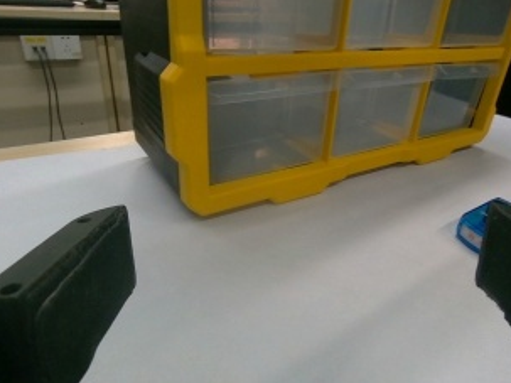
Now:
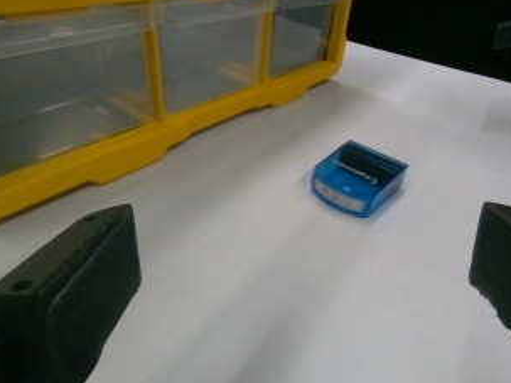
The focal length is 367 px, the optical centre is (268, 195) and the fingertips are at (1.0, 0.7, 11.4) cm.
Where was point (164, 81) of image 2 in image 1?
[335, 131]
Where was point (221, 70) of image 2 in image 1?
[373, 128]
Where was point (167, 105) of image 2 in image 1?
[333, 150]
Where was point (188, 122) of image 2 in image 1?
[346, 165]
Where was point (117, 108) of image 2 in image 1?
[291, 148]
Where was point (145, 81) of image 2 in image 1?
[322, 130]
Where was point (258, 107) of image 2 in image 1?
[405, 162]
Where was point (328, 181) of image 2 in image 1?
[476, 228]
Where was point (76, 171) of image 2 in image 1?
[262, 189]
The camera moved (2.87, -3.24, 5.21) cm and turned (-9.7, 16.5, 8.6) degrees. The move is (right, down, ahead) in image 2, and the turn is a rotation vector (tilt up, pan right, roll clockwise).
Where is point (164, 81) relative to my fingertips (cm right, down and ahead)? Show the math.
Match in image 1: (335, 131)
Lens distortion: small
With the camera's turn undone = (335, 131) rotated by (9.7, -16.5, -8.6) degrees = (214, 63)
Parallax in x = 214 - 164 = 50 px
Pixels from centre = 214 - 268 = -54 px
Depth = (focal length * move right - pixels from centre * move ahead) / parallax = (367 * 2.87 - (-54) * 5.21) / 50 = (1053.29 - (-281.34)) / 50 = 1334.63 / 50 = 26.7 cm
Right of the camera = (x - centre x) * depth / focal length = (164 - 268) * 26.7 / 367 = -7.6 cm
Down from the camera = (y - centre y) * depth / focal length = (81 - 195) * 26.7 / 367 = -8.3 cm
From the fingertips = (right, down, depth) - fingertips = (-7.6, -8.3, 26.7) - (1.0, 0.7, 11.4) = (-8.6, -9.0, 15.3) cm
If I closed now, would that point be between the fingertips? no
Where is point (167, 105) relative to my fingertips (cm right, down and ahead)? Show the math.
Match in image 1: (333, 150)
Lens distortion: small
With the camera's turn undone = (333, 150) rotated by (9.7, -16.5, -8.6) degrees = (215, 84)
Parallax in x = 215 - 167 = 48 px
Pixels from centre = 215 - 268 = -53 px
Depth = (focal length * move right - pixels from centre * move ahead) / parallax = (367 * 2.87 - (-53) * 5.21) / 48 = (1053.29 - (-276.13)) / 48 = 1329.42 / 48 = 27.7 cm
Right of the camera = (x - centre x) * depth / focal length = (167 - 268) * 27.7 / 367 = -7.6 cm
Down from the camera = (y - centre y) * depth / focal length = (105 - 195) * 27.7 / 367 = -6.8 cm
From the fingertips = (right, down, depth) - fingertips = (-7.6, -6.8, 27.7) - (1.0, 0.7, 11.4) = (-8.6, -7.5, 16.3) cm
If I closed now, would that point be between the fingertips? no
